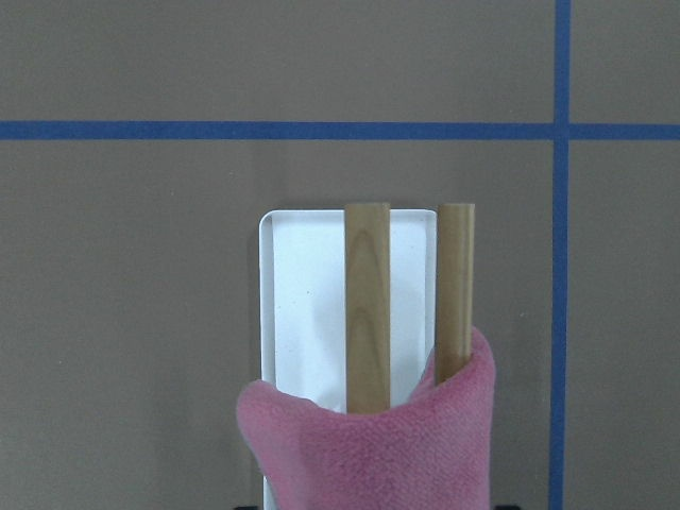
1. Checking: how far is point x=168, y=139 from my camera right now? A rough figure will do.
11 inches.
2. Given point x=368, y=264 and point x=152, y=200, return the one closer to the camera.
Point x=368, y=264.
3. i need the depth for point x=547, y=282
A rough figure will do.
12 inches.
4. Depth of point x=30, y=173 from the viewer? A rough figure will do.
10 inches.
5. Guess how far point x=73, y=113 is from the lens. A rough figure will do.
10 inches.
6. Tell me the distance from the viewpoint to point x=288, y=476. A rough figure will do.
6 inches.
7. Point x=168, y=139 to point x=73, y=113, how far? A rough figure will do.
2 inches.
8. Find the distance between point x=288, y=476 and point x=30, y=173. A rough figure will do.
9 inches.
